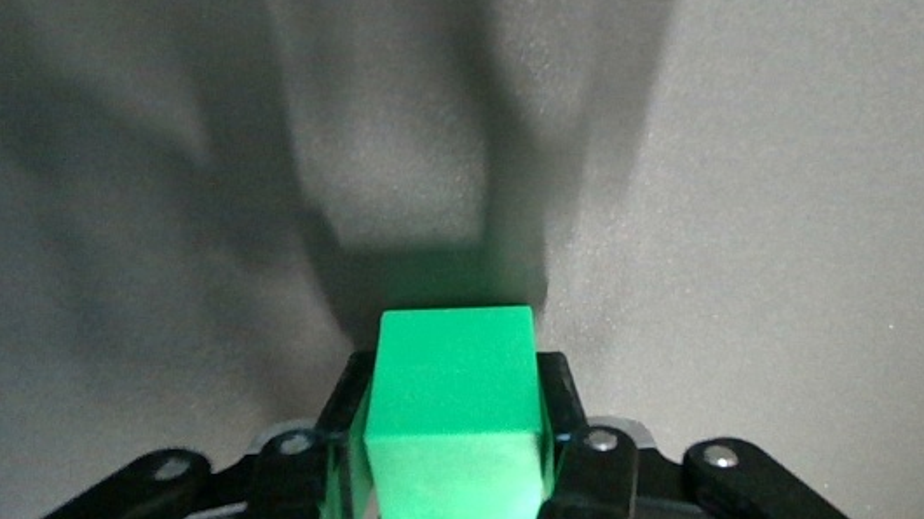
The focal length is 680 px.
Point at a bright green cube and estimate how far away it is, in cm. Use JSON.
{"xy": [454, 422], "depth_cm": 13.0}
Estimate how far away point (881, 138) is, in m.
0.145
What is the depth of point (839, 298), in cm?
17.1
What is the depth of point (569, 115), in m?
0.137
